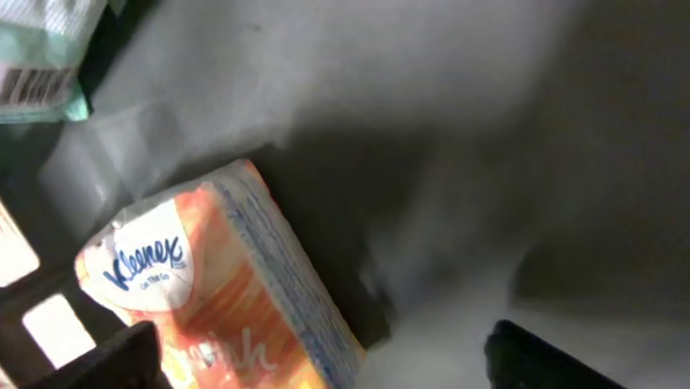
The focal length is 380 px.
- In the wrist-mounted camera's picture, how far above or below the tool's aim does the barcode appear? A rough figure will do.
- up by 6 centimeters
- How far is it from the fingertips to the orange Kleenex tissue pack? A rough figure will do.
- about 3 centimeters
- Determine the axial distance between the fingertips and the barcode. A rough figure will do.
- about 2 centimeters
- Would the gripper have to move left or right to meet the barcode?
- left
